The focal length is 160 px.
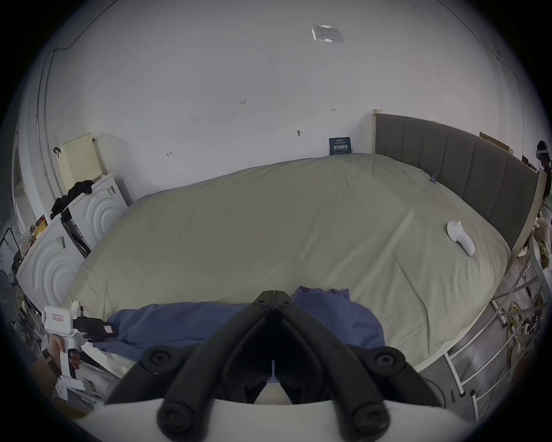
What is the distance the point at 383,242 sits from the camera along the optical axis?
363 mm

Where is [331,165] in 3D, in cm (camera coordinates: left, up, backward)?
(-31.5, 32.0, -86.3)

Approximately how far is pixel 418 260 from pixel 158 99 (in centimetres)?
162.0

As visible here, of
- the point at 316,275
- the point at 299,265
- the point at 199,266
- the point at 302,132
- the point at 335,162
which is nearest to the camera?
the point at 316,275

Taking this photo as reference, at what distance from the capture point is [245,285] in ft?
1.112

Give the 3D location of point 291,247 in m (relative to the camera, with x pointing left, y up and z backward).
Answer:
(-0.039, -0.066, -0.410)

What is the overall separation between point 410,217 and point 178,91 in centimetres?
146.0

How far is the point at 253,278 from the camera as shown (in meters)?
0.352

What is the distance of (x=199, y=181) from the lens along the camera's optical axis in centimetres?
115.9

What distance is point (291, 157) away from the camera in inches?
44.08

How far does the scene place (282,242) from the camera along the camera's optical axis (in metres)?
0.429

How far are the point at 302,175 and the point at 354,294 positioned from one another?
631mm

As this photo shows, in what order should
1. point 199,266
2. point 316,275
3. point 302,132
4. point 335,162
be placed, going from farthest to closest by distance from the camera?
point 302,132 → point 335,162 → point 199,266 → point 316,275

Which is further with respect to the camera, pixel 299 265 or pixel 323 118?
pixel 323 118

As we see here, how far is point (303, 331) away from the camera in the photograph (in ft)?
0.206

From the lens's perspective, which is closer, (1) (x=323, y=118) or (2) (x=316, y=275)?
(2) (x=316, y=275)

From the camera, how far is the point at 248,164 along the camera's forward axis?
112.5 centimetres

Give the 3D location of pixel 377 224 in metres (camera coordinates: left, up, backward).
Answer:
(-0.293, -0.009, -0.414)

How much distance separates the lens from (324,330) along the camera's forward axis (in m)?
0.062

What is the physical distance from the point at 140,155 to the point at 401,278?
1704 mm

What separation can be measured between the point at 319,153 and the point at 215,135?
0.758 metres

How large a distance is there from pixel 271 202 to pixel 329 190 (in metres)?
0.236

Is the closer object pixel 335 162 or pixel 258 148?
pixel 335 162
